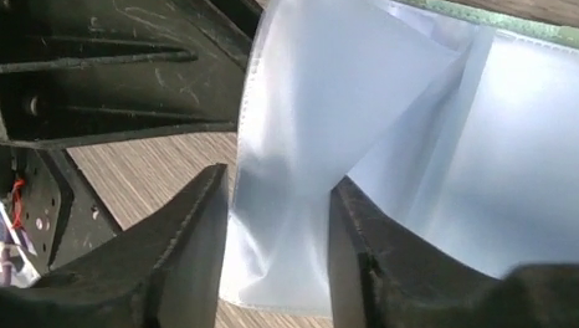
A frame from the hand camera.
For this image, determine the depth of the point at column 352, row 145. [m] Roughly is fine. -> 0.14 meters
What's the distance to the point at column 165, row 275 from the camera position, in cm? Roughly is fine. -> 8 centimeters
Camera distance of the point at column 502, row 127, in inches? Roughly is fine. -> 6 inches
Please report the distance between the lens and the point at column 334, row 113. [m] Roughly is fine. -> 0.13 meters
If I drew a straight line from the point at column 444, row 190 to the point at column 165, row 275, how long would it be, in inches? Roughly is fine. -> 4 inches
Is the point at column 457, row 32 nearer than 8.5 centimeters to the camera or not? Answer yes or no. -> No
